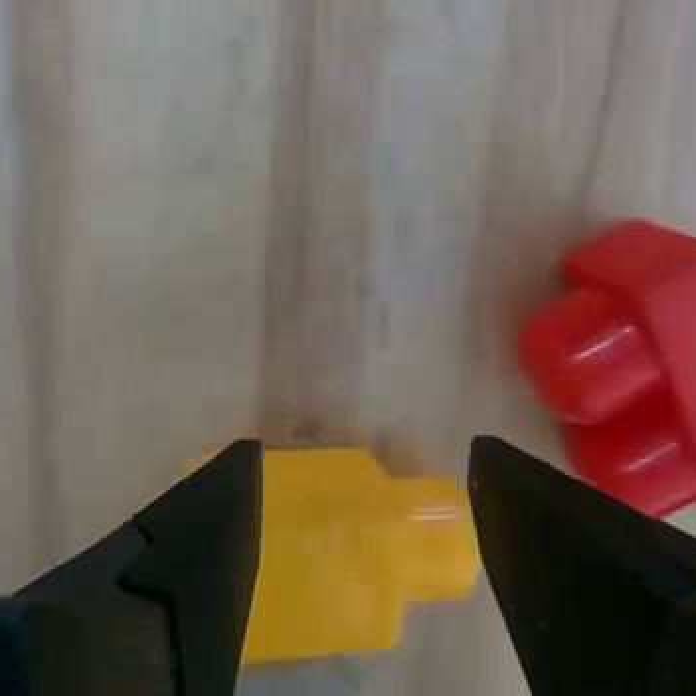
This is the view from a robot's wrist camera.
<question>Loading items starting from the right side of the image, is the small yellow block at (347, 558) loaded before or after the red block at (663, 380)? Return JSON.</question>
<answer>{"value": "after"}</answer>
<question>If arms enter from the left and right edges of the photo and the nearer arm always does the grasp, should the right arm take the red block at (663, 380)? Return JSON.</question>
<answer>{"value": "yes"}</answer>
